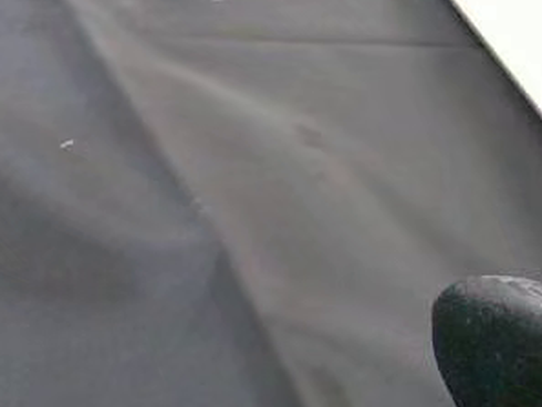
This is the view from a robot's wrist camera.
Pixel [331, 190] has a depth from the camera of 23.3 cm.
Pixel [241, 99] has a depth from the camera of 25.8 cm.
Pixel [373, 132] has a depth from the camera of 26.8 cm.
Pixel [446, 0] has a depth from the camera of 38.7 cm.
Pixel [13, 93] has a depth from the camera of 21.8 cm.
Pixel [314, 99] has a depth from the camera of 27.5 cm.
